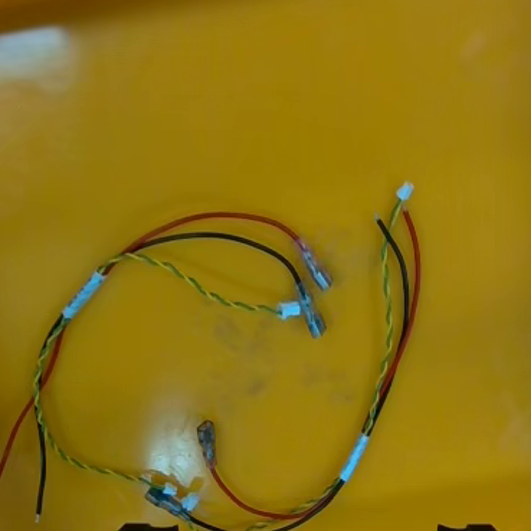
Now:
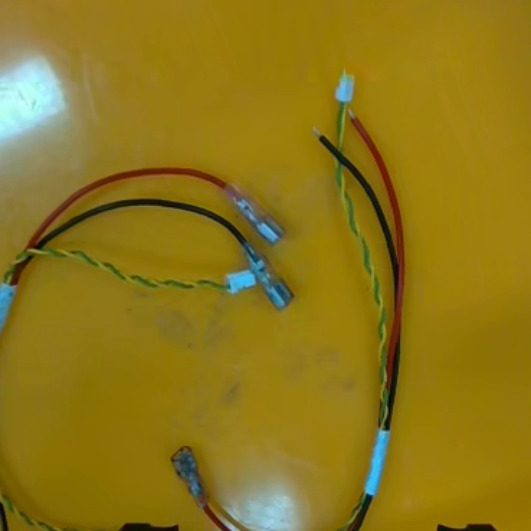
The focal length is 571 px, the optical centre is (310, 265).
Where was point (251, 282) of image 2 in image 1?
[296, 312]
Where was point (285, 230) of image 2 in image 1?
[333, 280]
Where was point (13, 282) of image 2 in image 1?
[104, 273]
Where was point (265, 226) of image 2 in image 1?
[320, 275]
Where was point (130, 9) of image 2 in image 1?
[259, 94]
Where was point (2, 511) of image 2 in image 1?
[43, 445]
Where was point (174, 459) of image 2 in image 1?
[199, 430]
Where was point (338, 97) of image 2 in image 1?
[398, 195]
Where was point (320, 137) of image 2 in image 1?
[377, 220]
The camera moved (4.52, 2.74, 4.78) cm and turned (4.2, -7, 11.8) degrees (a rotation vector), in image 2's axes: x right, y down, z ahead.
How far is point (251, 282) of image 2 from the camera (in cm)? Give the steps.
Same point in image 1: (296, 312)
Lens distortion: small
Without the rotation = (296, 312) rotated by (-4.2, 7, -11.8) degrees = (380, 349)
Shift in x = 380 − 251 = 129 px
Pixels from centre = 380 − 310 = 70 px
Depth = (focal length × move right − pixels from centre × move ahead) / shift = (571 × 4.52 − 70 × 4.78) / 129 = (2580.92 − 334.6) / 129 = 2246.32 / 129 = 17.4 cm
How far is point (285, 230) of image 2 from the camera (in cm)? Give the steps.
Same point in image 1: (333, 280)
Lens distortion: small
Without the rotation = (333, 280) rotated by (-4.2, 7, -11.8) degrees = (410, 310)
Shift in x = 410 − 285 = 125 px
Pixels from centre = 410 − 310 = 100 px
Depth = (focal length × move right − pixels from centre × move ahead) / shift = (571 × 4.52 − 100 × 4.78) / 125 = (2580.92 − 478) / 125 = 2102.92 / 125 = 16.8 cm
